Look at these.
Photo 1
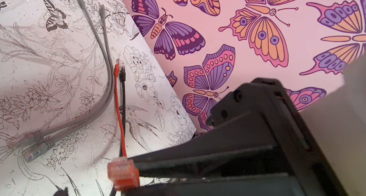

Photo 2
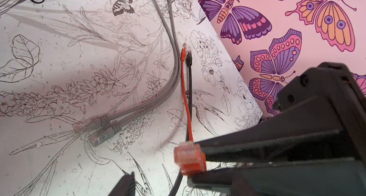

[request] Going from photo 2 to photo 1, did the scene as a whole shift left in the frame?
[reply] Yes
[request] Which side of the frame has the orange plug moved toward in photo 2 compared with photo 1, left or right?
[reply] Right
